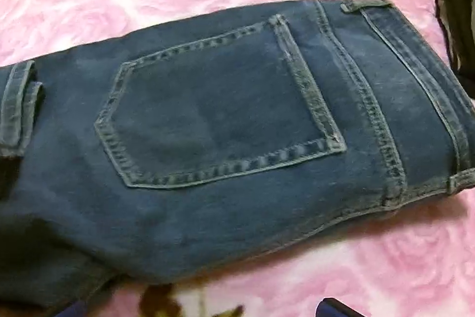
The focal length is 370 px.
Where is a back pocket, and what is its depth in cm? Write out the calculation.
Location: (232, 104)
Edge pixels: (104, 146), (315, 81)
Apparent size = √((315 - 104)² + (146 - 81)²) = 221 px
True size ≈ 15.8 cm
Distance = focal length × true size / apparent size = 370 × 15.8 / 221 = 26.5 cm
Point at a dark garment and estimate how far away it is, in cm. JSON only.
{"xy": [191, 146], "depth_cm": 24.9}
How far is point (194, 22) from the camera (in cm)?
29.2
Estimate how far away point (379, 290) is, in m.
0.214
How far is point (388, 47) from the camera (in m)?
0.237
